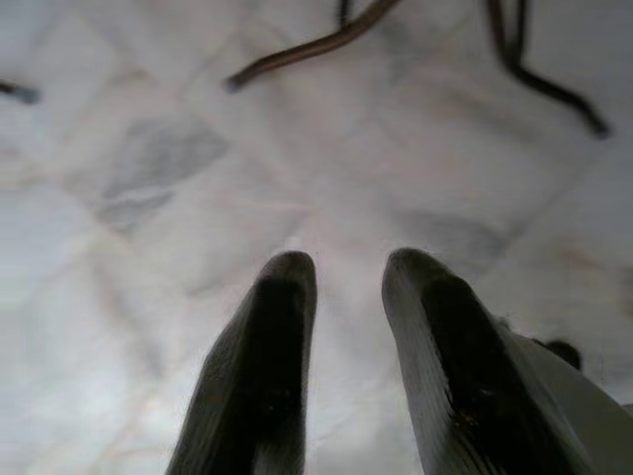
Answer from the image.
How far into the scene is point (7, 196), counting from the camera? 761 millimetres
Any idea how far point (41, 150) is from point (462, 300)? 916 millimetres
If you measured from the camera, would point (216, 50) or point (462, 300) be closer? point (462, 300)
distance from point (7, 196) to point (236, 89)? 487 millimetres
